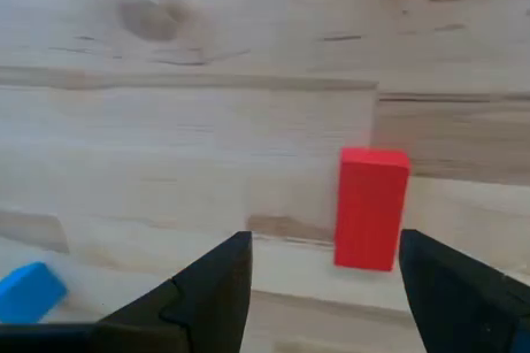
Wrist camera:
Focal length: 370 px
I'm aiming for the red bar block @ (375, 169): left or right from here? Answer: Relative to my fingers, the red bar block is on my right.
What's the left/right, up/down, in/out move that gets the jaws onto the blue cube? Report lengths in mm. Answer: Your fingertips get to the blue cube if you move the hand 188mm left, 100mm down and 111mm forward.
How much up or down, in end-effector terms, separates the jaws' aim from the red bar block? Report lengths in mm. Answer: From the hand camera's perspective, the red bar block is offset from the gripper centerline by 5mm up.
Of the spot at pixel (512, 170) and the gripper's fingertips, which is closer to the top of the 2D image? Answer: The spot at pixel (512, 170) is closer to the top edge than the gripper's fingertips.
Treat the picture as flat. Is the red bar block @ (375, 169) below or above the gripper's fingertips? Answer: The red bar block @ (375, 169) appears above the gripper's fingertips in the picture.
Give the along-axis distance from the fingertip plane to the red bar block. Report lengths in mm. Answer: In the pointing direction, the distance still to close between the jaws and the red bar block is 54mm.
